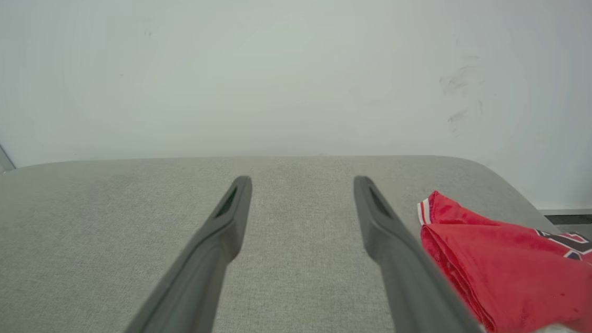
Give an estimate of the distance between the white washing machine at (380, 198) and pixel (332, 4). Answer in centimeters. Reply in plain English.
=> I can't answer that: there isn't a white washing machine in the photo.
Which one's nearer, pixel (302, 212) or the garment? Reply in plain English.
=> Weighing pixel (302, 212) against the garment for camera distance, the nearer is the garment.
